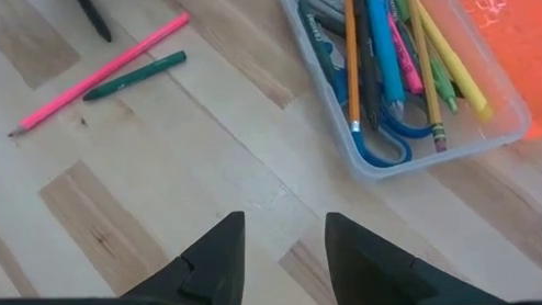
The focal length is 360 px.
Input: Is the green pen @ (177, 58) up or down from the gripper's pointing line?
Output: up
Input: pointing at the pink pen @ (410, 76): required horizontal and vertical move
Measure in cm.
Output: right: 10.9 cm; up: 2.4 cm
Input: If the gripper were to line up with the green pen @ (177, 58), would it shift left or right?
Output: left
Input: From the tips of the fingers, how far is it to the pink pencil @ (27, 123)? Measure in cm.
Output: 24.5 cm
